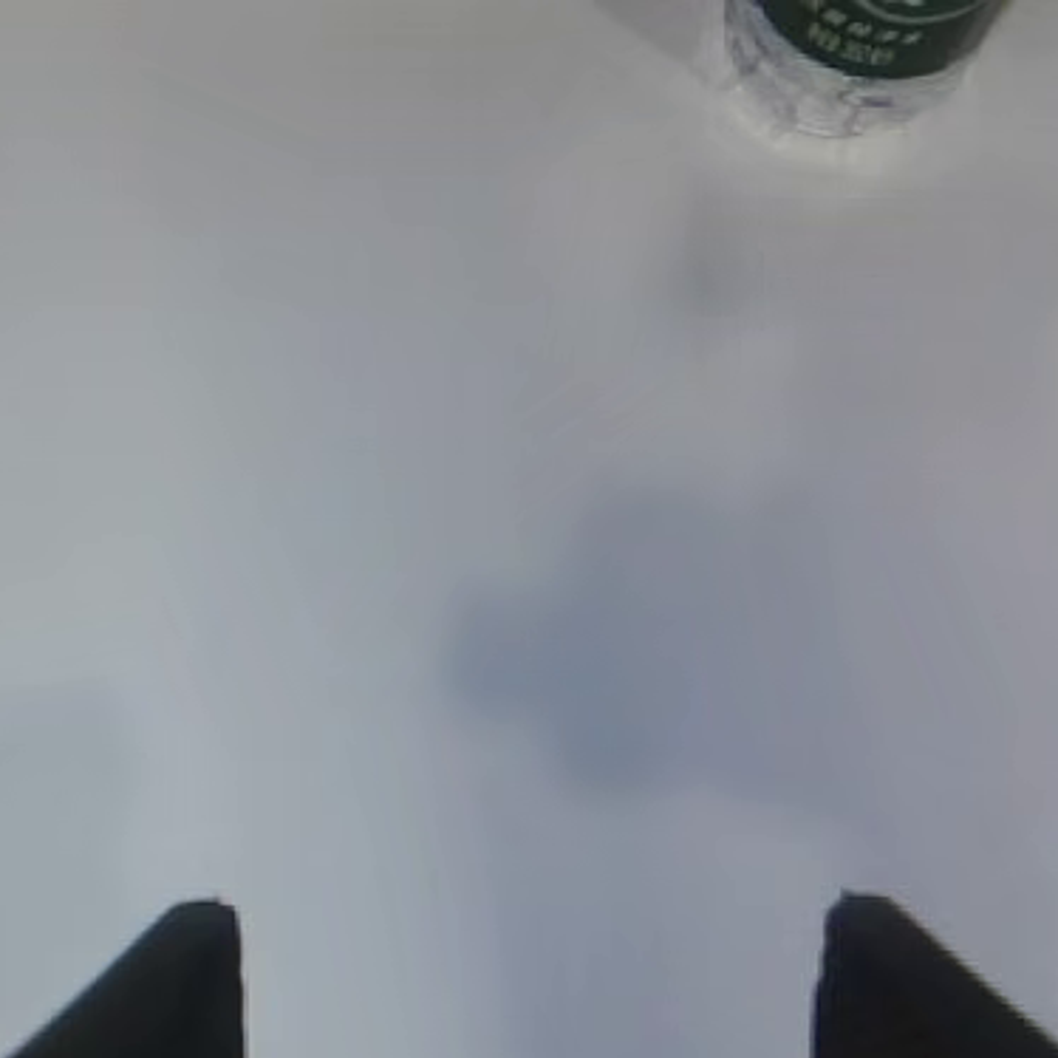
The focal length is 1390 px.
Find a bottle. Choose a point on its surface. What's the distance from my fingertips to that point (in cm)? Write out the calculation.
Where the fingertips would meet: pixel (530, 999), depth ≈ 12.0 cm
Bottle: pixel (833, 69), depth ≈ 30.3 cm
Ahead = object depth − fingertip depth = 30.3 − 12.0 = 18.3 cm
Right of the fingertips ≈ 6.9 cm
Down from the fingertips ≈ -15.4 cm
Total distance = √(ahead² + right² + down²) = √(18.3² + 6.9² + (-15.4)²) = 24.9 cm
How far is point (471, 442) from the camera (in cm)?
30.6
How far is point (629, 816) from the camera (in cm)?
29.2
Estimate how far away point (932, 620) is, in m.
0.31
